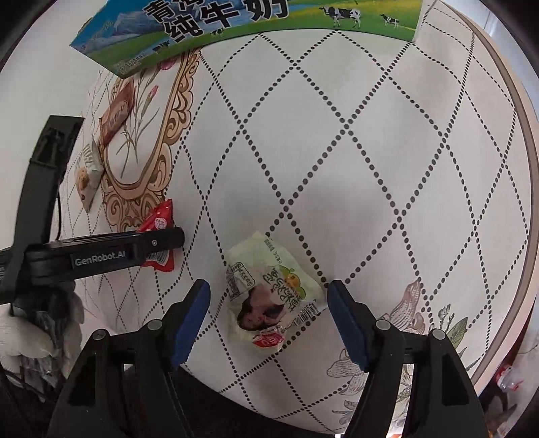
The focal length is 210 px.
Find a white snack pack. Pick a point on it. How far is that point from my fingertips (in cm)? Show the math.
Where the fingertips would meet: pixel (270, 285), depth ≈ 12.9 cm
White snack pack: pixel (274, 295), depth ≈ 12.7 cm
Ahead = object depth - fingertip depth = 12.7 - 12.9 = -0.2 cm
Right of the fingertips ≈ 0.2 cm
Down from the fingertips ≈ 0.6 cm
Distance = √(ahead² + right² + down²) = √((-0.2)² + 0.2² + 0.6²) = 0.7 cm
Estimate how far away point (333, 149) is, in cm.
11.0
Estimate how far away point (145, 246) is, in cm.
12.0
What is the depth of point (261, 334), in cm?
13.3
